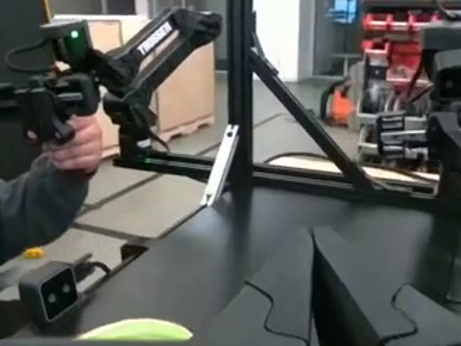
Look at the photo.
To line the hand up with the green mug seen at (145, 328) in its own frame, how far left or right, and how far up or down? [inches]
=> Left 3.3in and down 5.3in.
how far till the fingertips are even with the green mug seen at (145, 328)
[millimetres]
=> 130mm.
